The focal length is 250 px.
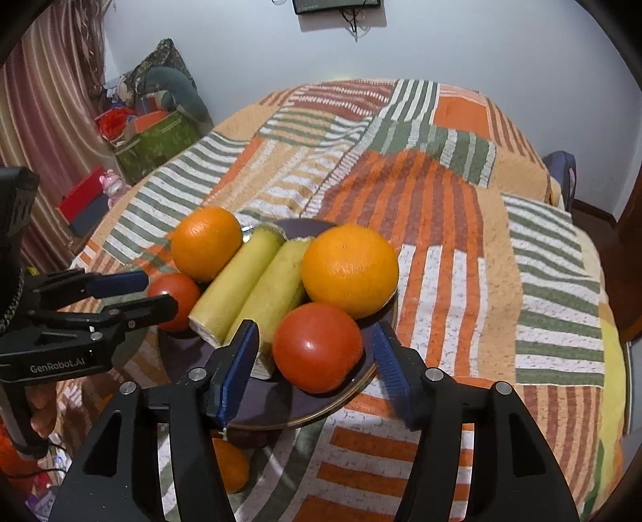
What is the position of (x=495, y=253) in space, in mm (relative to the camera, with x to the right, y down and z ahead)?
(160, -11, 177)

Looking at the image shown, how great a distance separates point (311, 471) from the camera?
0.11m

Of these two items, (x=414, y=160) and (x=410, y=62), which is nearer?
(x=414, y=160)

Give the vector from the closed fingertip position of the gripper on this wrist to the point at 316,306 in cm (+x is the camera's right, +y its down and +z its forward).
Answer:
(0.0, -1.5, 0.1)

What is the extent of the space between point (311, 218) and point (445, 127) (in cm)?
31.2

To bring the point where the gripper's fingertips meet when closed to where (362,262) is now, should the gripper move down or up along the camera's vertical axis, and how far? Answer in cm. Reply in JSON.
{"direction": "up", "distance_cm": 3.9}

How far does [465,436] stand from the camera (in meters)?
0.10

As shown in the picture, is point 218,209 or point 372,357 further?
point 218,209

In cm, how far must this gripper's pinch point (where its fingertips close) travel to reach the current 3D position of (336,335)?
1.6

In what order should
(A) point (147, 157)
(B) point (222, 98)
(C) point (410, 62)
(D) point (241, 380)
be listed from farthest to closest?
(B) point (222, 98) > (A) point (147, 157) > (C) point (410, 62) > (D) point (241, 380)

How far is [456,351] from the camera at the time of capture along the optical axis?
14.5 cm

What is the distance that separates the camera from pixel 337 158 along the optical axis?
305 mm

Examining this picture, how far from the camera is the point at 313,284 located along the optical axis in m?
0.15

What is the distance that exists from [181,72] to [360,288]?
5.414 feet

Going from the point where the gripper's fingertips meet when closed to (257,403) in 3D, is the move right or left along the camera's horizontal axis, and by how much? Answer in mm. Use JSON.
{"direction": "left", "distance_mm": 35}

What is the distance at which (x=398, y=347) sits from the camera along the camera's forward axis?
3.48 inches

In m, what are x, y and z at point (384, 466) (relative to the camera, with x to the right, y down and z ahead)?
(0.040, 0.112, 0.101)

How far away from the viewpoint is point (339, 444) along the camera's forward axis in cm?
11.4

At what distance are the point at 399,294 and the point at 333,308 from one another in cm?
6.6

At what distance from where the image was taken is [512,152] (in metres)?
0.29

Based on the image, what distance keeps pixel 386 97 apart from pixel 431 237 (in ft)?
1.32

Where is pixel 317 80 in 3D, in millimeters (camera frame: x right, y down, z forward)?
(21, -945, 1008)

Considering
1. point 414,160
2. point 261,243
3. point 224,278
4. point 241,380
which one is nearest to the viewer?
point 241,380

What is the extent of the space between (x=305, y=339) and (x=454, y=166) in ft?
1.05

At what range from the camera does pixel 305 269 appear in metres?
0.16

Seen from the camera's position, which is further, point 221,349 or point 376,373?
point 376,373

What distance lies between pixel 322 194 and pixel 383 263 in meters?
0.15
